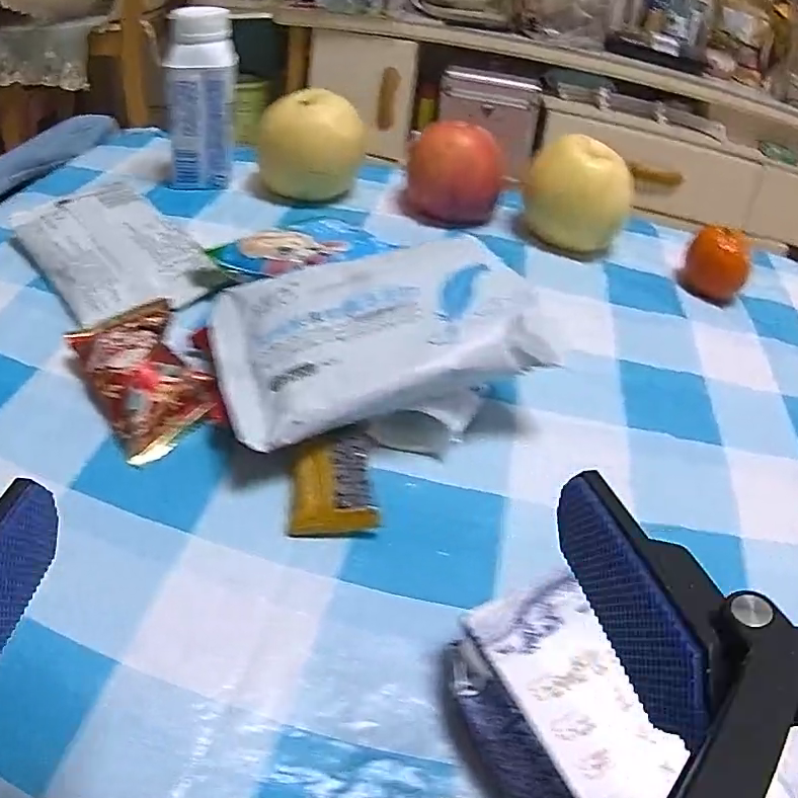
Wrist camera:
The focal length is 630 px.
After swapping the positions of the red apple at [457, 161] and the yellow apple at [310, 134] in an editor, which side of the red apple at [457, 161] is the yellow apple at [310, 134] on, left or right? Right
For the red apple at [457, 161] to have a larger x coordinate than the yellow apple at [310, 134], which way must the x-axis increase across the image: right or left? Right
